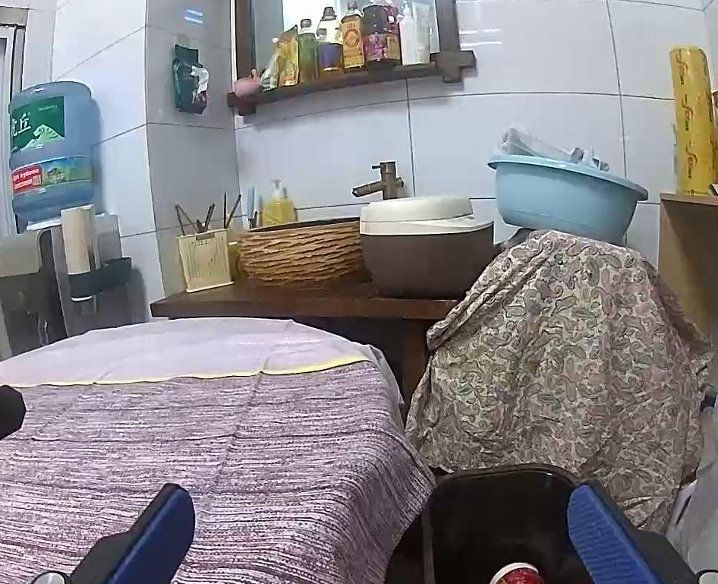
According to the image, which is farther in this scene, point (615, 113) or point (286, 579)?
point (615, 113)

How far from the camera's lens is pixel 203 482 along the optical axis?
33.8cm

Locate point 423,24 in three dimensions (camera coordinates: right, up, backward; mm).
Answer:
(165, 747, -1135)

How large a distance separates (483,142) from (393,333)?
614 mm

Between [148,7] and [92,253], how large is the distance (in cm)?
71.5

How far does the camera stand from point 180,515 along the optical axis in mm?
97

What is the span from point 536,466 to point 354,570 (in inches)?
14.42

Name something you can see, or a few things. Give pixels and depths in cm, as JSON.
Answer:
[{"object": "round table", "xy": [243, 468], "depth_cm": 35.7}, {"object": "paisley-covered stand", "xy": [555, 364], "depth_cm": 79.7}, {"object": "dark trash bin", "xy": [512, 571], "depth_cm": 55.5}]

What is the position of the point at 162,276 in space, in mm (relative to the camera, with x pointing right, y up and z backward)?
(-539, 55, -1203)

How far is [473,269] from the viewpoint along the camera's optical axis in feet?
2.819

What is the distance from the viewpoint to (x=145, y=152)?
3.728 ft

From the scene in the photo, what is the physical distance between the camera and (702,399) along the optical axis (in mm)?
760

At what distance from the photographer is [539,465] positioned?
0.560 metres

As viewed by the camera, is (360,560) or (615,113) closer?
(360,560)

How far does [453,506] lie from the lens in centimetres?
57.3

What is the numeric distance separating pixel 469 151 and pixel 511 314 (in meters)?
0.608

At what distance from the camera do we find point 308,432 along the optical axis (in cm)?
41.3

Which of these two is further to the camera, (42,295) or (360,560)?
(42,295)
